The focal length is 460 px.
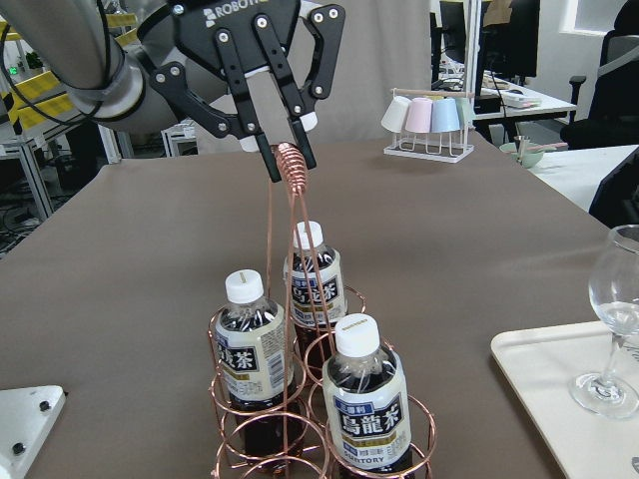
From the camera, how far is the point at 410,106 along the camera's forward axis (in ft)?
4.147

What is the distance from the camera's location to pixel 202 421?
52.9 centimetres

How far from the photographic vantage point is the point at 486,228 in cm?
89.9

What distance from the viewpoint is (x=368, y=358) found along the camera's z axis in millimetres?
316

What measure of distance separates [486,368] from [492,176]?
0.697 metres

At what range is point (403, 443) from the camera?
0.333m

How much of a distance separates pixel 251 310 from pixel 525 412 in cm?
33.1

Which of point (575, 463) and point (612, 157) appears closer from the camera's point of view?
point (575, 463)

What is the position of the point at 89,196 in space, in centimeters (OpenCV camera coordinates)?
(-62.9, -11.4, 125.4)

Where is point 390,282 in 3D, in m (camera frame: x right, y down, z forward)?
(0.115, 0.073, 0.754)

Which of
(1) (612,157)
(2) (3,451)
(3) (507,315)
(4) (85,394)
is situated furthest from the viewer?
(1) (612,157)

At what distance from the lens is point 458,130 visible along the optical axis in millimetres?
1241

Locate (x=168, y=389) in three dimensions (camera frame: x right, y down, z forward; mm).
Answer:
(-191, 190, 579)

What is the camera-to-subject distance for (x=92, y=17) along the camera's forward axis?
48.7 cm

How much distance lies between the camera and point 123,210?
1.142 metres

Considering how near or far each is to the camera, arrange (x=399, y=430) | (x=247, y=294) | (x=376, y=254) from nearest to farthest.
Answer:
(x=399, y=430), (x=247, y=294), (x=376, y=254)

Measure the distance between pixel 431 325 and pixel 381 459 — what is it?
0.344m

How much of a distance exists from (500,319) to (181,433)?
1.452 feet

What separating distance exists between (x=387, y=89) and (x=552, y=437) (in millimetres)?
1782

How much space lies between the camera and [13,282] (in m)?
0.857

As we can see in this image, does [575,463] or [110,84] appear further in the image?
[110,84]

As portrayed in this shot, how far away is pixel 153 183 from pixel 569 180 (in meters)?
1.198

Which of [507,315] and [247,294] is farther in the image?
[507,315]
